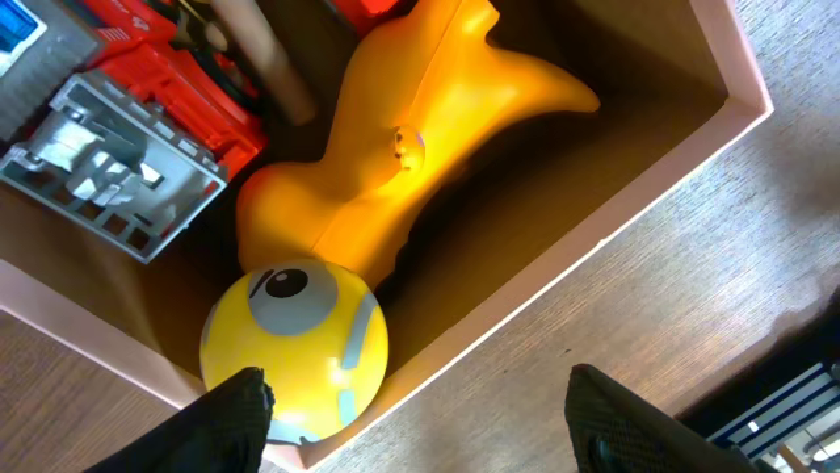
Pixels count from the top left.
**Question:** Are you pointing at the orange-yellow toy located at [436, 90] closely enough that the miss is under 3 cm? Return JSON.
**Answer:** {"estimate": false}

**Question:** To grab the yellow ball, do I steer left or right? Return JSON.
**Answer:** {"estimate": "left"}

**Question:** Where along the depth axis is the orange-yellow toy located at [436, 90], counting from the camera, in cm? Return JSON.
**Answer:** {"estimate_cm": 14.0}

